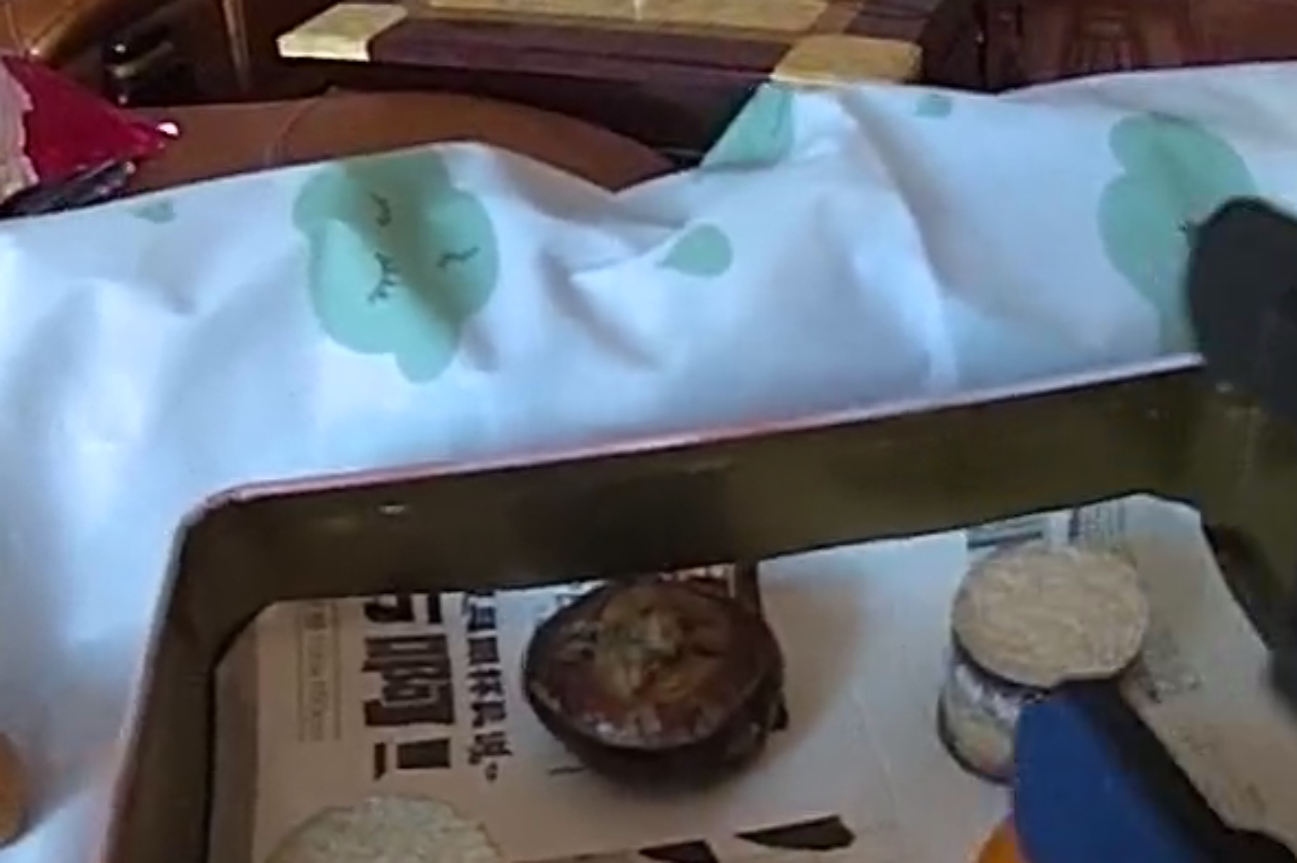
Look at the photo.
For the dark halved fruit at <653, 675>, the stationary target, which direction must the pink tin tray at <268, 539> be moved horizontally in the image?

right

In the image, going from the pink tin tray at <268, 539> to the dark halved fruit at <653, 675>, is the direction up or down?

down

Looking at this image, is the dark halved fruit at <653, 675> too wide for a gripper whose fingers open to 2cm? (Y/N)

Y

